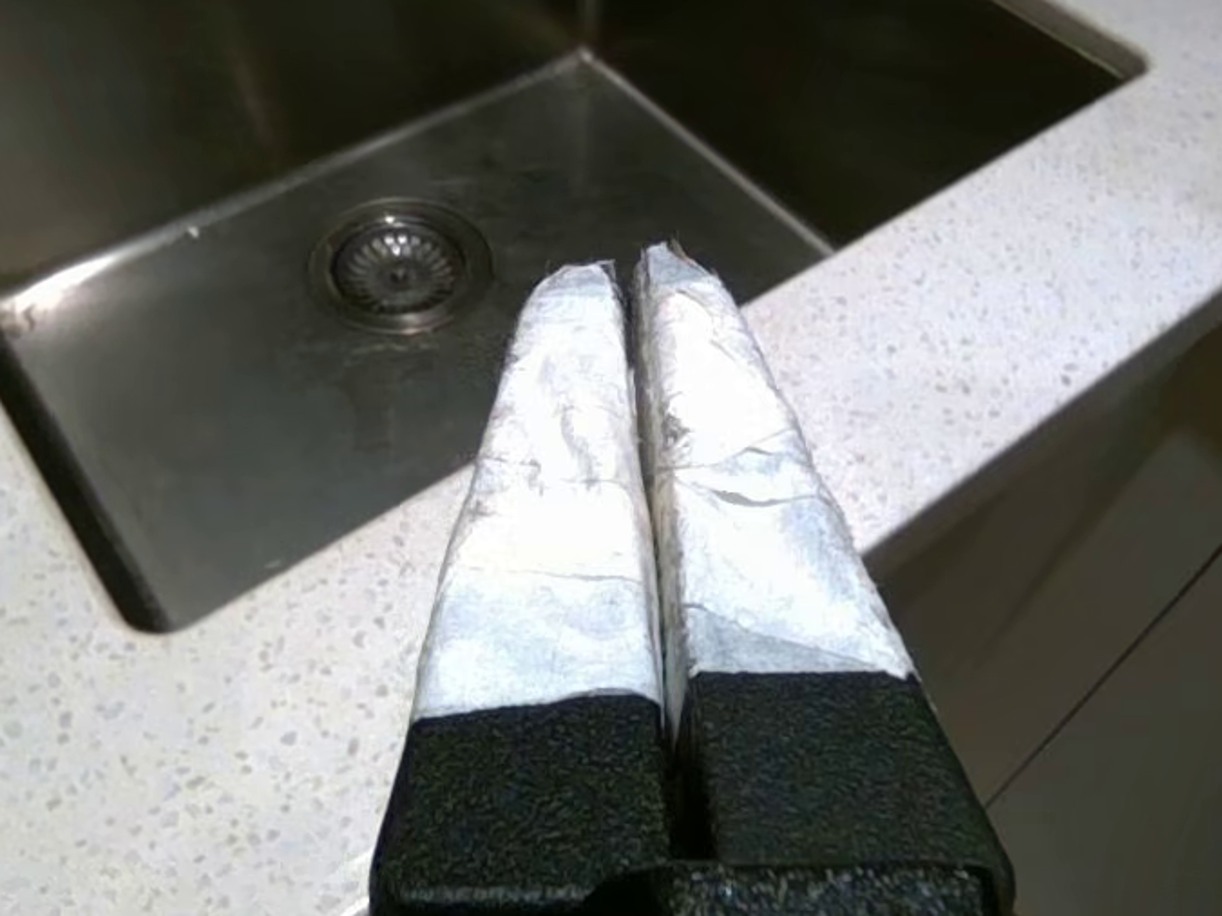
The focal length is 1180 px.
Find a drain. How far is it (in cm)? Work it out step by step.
Location: (399, 270)
Edges: (310, 267), (489, 267)
Span in the image = 489 − 310 = 179 px
True span ≈ 11.3 cm
Distance = focal length × true span ÷ span in the image = 1180 × 11.3 ÷ 179 = 74.5 cm
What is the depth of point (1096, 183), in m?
0.48
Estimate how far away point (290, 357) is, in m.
0.70
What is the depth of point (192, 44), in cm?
68.4
